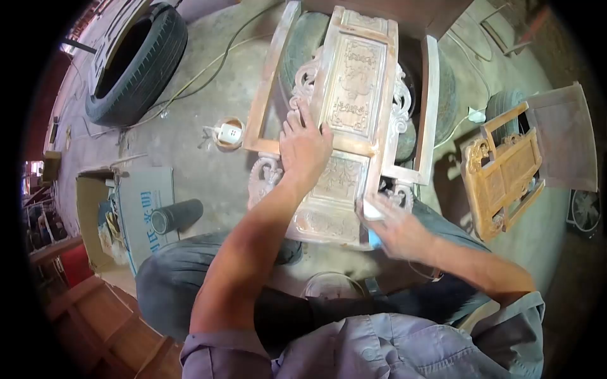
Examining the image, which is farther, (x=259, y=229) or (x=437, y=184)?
(x=437, y=184)

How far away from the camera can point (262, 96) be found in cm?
36.7

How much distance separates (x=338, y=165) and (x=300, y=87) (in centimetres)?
18.7

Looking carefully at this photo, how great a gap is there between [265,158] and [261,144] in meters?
0.032

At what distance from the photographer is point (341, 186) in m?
0.398

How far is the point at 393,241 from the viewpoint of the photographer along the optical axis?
0.338 meters

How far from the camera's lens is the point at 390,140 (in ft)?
1.267

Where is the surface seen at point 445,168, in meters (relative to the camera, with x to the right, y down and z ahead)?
(0.488, -0.098, 0.635)

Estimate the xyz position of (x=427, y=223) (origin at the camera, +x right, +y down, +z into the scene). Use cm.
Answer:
(29.4, 7.9, 46.6)

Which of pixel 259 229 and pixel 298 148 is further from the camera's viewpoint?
pixel 298 148

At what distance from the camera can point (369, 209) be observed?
14.64 inches

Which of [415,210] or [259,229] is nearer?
[259,229]

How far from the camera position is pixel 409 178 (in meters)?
0.396

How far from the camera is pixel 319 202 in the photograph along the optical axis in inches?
15.63

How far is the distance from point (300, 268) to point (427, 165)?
1.641 ft

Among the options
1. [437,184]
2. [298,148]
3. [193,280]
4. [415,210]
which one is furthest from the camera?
[437,184]

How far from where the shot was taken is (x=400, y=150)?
42.6 centimetres

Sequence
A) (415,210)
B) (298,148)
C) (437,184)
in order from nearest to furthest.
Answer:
1. (298,148)
2. (415,210)
3. (437,184)

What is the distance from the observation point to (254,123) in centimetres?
37.5

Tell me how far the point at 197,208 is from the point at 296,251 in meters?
0.338

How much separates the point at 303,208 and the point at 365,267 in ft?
1.272

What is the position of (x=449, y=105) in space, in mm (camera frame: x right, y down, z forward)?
(373, -254, 422)

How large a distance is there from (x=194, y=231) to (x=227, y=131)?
0.361 m
